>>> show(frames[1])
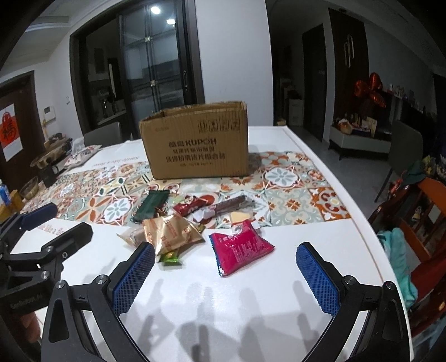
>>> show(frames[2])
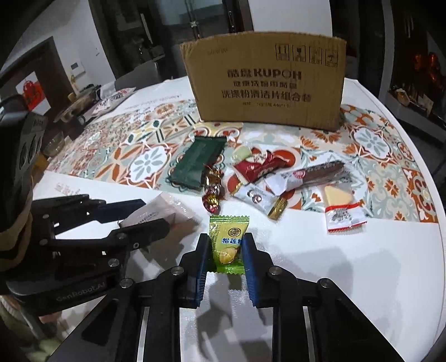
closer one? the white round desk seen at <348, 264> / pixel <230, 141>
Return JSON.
{"value": "white round desk seen at <348, 264>"}

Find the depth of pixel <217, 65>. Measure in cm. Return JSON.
{"value_cm": 19.2}

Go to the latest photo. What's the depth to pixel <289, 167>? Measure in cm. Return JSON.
{"value_cm": 19.5}

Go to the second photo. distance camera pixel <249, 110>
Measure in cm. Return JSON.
{"value_cm": 24.6}

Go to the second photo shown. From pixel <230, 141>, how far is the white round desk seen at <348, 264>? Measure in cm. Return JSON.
{"value_cm": 21.7}

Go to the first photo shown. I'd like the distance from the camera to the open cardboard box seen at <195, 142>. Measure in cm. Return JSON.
{"value_cm": 33.4}

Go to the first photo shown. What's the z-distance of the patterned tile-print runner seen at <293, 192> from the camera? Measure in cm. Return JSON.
{"value_cm": 32.2}

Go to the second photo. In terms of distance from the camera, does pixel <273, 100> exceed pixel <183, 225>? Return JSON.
{"value": true}

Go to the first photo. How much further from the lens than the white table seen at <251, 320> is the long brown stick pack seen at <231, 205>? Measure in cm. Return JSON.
{"value_cm": 13.9}

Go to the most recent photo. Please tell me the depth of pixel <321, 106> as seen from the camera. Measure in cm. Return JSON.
{"value_cm": 19.5}

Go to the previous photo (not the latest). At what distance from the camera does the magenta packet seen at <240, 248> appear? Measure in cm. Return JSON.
{"value_cm": 20.1}

